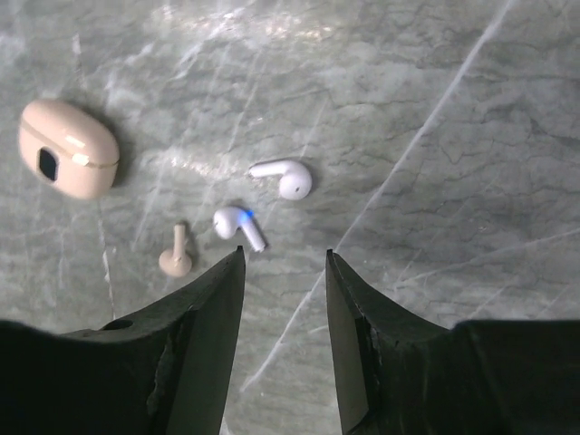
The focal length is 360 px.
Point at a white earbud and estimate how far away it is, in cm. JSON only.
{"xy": [296, 178], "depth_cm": 16.3}
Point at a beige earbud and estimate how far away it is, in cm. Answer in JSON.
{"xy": [174, 260], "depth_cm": 19.9}
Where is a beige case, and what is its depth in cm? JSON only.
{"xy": [67, 147], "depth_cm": 17.5}
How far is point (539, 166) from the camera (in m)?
0.146
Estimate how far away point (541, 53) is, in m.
0.133
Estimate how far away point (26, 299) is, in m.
0.267
